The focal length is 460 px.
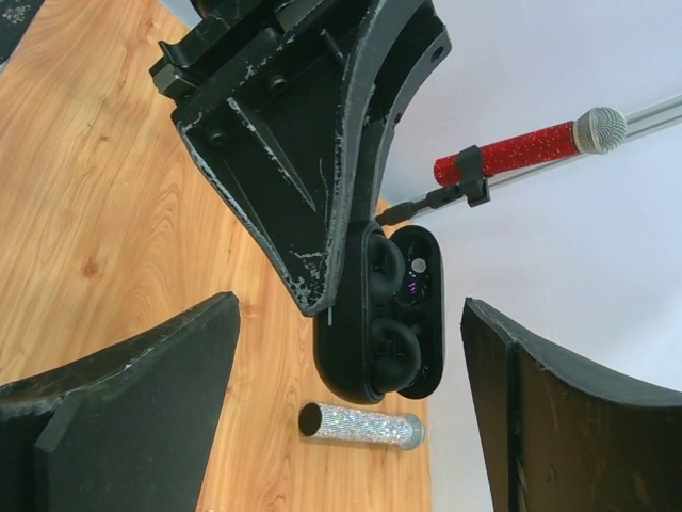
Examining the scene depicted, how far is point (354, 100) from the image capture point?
0.150 metres

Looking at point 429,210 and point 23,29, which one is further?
point 429,210

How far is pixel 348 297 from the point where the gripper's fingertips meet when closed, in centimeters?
1.2

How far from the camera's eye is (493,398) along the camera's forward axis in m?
0.109

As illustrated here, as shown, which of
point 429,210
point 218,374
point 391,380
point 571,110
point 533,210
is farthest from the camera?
point 429,210

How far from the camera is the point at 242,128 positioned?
0.165 meters

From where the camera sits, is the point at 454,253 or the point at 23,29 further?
the point at 454,253

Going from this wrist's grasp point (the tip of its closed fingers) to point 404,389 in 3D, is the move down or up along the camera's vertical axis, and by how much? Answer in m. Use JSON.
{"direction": "down", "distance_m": 0.033}

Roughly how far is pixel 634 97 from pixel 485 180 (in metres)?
0.366

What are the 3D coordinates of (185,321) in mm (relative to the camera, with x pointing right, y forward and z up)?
(-40, 121, -17)

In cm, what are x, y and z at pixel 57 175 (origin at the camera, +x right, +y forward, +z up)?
(-24.2, 40.1, 6.9)

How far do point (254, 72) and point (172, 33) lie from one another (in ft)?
1.586

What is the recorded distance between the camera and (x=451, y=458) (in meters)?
0.727

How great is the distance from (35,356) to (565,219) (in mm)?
758

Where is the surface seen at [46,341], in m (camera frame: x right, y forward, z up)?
(-0.225, 0.360, -0.065)

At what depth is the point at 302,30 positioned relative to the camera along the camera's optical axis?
14.7 cm

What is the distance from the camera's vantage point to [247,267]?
0.548 meters

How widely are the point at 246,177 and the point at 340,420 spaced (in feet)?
1.444

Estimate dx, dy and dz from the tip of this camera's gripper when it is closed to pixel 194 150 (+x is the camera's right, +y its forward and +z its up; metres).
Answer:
(-0.053, 0.012, 0.054)

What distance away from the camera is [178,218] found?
0.488m

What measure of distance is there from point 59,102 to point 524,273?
695 mm

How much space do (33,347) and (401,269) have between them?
1.051 feet

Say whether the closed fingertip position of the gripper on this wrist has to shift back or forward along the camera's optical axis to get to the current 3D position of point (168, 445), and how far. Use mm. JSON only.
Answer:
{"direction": "back", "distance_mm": 50}

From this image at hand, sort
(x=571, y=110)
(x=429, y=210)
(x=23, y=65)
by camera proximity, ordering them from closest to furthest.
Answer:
(x=23, y=65) < (x=571, y=110) < (x=429, y=210)

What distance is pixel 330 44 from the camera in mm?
151

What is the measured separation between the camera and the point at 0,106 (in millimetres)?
381

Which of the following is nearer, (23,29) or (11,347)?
(11,347)
